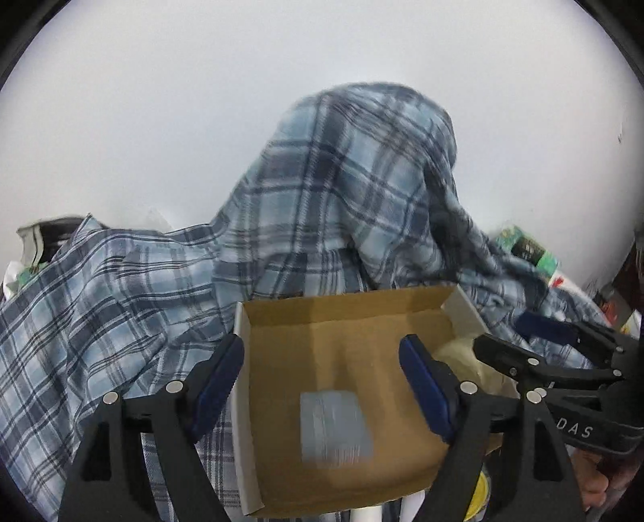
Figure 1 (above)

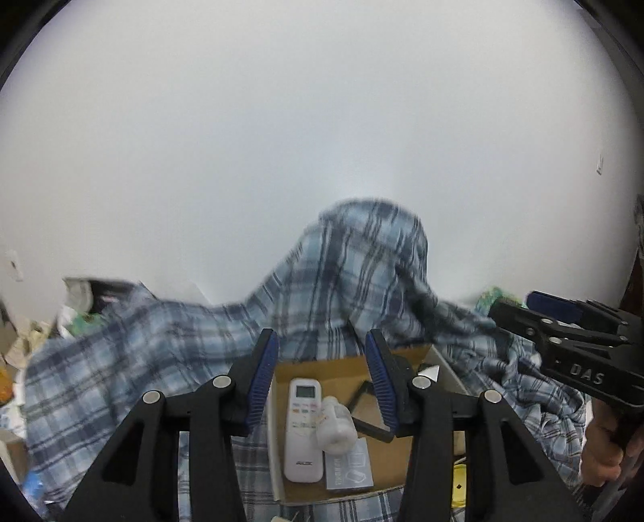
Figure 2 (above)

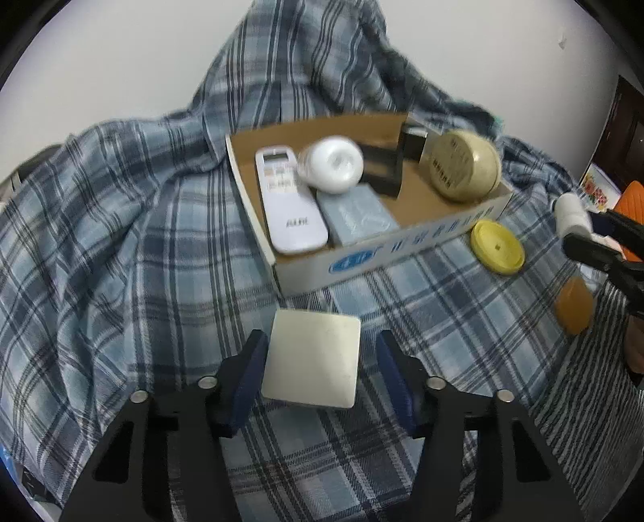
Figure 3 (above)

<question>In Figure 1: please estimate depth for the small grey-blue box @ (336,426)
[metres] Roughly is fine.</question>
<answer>approx. 0.16 m</answer>
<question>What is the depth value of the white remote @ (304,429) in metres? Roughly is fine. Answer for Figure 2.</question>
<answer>approx. 0.24 m</answer>
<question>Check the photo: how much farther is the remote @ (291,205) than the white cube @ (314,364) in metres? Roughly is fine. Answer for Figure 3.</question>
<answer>approx. 0.07 m</answer>
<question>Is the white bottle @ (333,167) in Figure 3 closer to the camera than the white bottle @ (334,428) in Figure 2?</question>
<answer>yes</answer>
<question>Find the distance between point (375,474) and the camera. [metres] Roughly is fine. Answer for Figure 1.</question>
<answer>approx. 0.15 m</answer>
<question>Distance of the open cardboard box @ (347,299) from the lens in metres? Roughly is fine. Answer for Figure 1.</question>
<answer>approx. 0.23 m</answer>
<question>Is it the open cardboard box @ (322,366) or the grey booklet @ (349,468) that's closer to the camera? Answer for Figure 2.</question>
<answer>the grey booklet</answer>
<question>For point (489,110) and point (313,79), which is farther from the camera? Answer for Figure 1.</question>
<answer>point (489,110)</answer>
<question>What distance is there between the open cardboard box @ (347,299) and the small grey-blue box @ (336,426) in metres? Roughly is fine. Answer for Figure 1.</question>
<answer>approx. 0.12 m</answer>
